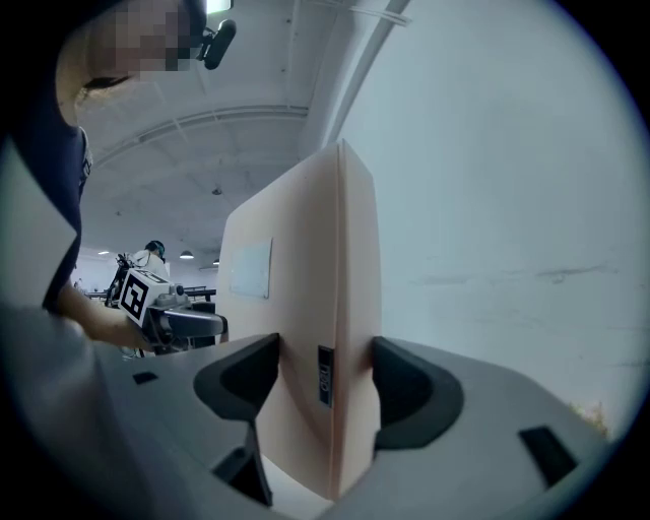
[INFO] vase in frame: No
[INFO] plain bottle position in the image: No plain bottle in view
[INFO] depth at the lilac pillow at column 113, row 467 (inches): Lilac pillow not visible
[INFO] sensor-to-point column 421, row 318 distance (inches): 17.3
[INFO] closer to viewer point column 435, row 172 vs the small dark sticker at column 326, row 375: small dark sticker at column 326, row 375
